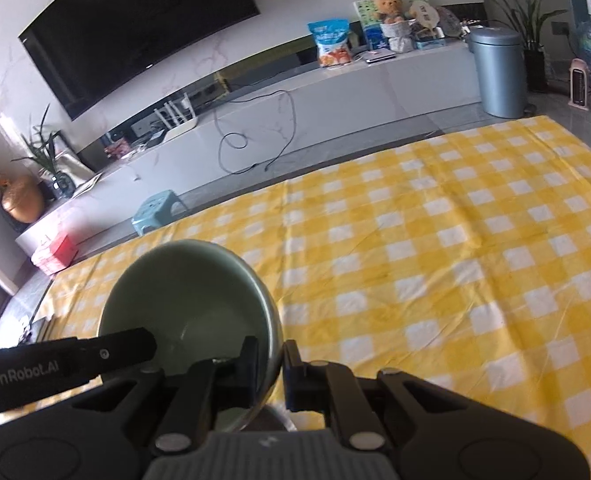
Which is the far one, point column 482, row 337 or point column 375, row 198?
Point column 375, row 198.
how much further back is point column 33, row 84 compared to point column 364, row 266
Approx. 1.025 metres.
Judging from the image, how far is point column 375, row 198 from point column 364, row 266?
Approx. 0.125 metres.
How much distance separates the camera from point column 371, row 424?
Approx. 0.060 metres.
What depth would a depth sensor at the camera report for point column 183, row 125?
Approx. 1.613 metres.
Distance, point column 183, row 125 to point column 371, row 424?
Approx. 1.787 metres.
